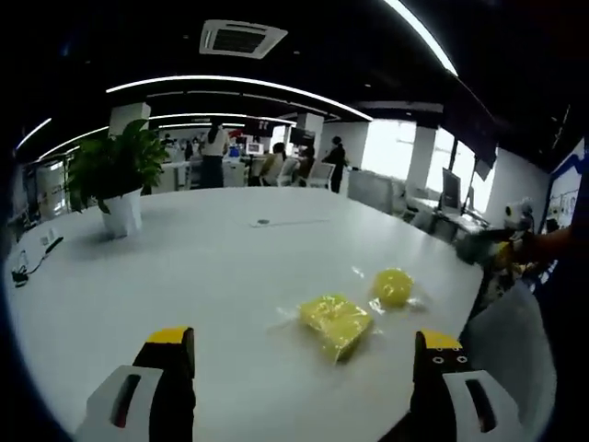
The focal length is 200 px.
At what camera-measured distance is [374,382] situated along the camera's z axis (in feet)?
0.61

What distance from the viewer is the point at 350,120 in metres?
5.04

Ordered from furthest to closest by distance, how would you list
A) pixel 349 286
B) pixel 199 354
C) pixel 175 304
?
pixel 349 286, pixel 175 304, pixel 199 354

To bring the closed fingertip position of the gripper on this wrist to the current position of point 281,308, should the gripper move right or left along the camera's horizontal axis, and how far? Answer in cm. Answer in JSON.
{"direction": "left", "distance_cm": 3.6}

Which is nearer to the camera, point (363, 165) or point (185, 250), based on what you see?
point (185, 250)

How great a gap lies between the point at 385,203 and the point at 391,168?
11.694 ft

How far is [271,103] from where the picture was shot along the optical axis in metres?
4.86

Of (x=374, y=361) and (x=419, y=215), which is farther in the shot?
(x=419, y=215)

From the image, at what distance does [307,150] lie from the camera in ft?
10.71

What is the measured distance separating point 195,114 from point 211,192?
590.2 centimetres

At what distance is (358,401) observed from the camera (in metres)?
0.16

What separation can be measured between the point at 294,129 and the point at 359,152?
2587mm

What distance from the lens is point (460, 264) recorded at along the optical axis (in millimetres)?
539

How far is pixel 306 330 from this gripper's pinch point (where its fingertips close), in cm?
15.9

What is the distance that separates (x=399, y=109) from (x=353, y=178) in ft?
11.55

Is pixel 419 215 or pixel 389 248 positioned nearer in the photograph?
pixel 389 248

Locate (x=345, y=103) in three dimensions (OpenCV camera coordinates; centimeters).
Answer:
(101.6, -341.9, 395.0)

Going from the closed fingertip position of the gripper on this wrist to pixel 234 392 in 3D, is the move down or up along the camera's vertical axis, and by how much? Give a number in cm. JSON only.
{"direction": "down", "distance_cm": 11.9}

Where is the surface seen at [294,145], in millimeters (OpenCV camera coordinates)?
(-195, -1790, 3421)

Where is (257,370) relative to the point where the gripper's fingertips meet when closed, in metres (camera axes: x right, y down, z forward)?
(-0.055, 0.106, 0.065)

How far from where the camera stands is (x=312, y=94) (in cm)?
334.1

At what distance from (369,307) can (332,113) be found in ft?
19.79

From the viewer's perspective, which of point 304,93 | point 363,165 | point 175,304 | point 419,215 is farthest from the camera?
point 363,165

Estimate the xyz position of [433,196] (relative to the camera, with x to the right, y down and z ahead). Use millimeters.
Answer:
(2729, -909, 3401)

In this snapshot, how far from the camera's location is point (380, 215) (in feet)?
3.02

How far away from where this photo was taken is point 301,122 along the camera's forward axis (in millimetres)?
5347

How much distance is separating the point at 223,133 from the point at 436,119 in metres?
4.40
